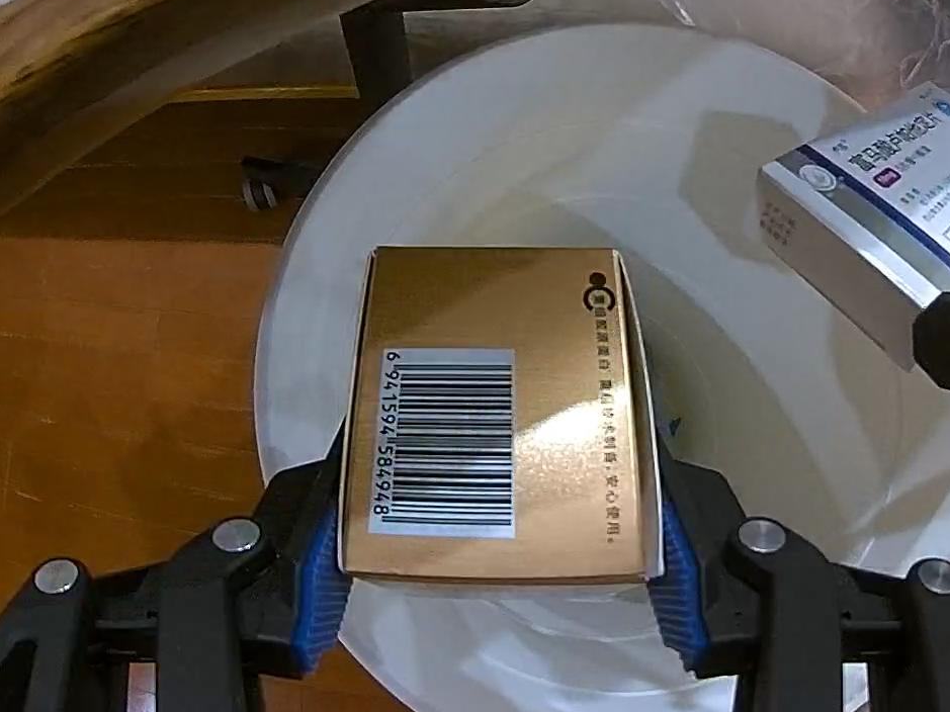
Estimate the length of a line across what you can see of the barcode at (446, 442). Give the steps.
Real span ≈ 1.8 cm
Opposite edges: (375, 442), (512, 442)
Span in the image = 512 - 375 = 137 px
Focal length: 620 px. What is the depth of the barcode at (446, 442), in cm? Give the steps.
Distance = focal length · real span / span in the image = 620 · 1.8 / 137 = 8.1 cm
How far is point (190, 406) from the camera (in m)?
0.808
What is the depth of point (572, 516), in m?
0.075
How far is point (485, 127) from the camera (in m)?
0.210
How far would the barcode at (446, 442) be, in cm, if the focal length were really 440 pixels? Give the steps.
Distance = focal length · real span / span in the image = 440 · 1.8 / 137 = 5.8 cm
